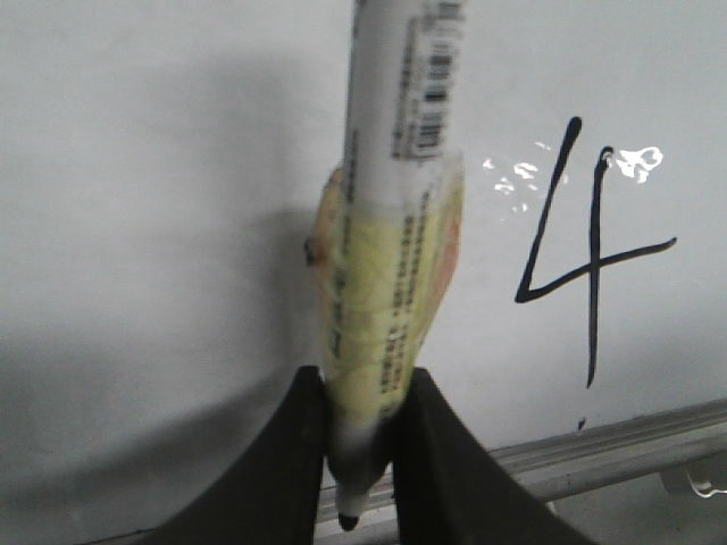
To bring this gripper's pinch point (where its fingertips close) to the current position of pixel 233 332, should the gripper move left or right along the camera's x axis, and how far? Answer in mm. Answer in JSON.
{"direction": "left", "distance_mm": 31}

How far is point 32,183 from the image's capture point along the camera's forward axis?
113 millimetres

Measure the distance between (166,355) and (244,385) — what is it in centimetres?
2.1

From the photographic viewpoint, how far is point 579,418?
0.599ft

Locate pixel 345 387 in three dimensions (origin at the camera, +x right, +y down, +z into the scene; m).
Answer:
(-0.003, 0.025, 0.101)

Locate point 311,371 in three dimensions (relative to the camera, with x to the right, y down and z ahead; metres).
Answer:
(-0.010, 0.024, 0.109)

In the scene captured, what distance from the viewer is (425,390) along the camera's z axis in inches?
4.00

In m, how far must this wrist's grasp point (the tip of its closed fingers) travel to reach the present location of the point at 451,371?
0.051

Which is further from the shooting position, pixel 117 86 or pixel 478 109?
pixel 478 109

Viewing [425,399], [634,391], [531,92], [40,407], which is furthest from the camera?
[634,391]

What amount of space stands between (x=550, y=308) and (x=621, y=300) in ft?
0.088

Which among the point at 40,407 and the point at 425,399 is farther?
the point at 40,407

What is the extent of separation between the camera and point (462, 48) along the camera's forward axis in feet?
0.450

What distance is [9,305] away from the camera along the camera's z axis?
0.118 metres

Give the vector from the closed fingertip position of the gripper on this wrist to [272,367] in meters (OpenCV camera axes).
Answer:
(-0.023, -0.003, 0.025)

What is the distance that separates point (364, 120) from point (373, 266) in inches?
0.89

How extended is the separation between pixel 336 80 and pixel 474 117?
38mm

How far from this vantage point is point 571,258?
165mm

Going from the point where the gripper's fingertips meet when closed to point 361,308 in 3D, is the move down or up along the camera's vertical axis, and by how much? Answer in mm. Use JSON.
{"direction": "up", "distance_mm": 23}

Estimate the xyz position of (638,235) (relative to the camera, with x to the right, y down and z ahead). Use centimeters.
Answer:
(8.4, -0.4, 17.2)

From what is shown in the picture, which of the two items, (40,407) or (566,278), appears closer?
(40,407)

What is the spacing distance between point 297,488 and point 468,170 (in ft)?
0.317

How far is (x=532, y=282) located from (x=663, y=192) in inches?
1.99

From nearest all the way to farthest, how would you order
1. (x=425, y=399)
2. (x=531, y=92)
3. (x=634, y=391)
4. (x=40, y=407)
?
(x=425, y=399) < (x=40, y=407) < (x=531, y=92) < (x=634, y=391)

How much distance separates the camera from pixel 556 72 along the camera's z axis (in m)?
0.147

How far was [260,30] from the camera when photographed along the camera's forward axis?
0.120m

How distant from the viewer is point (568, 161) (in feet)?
0.511
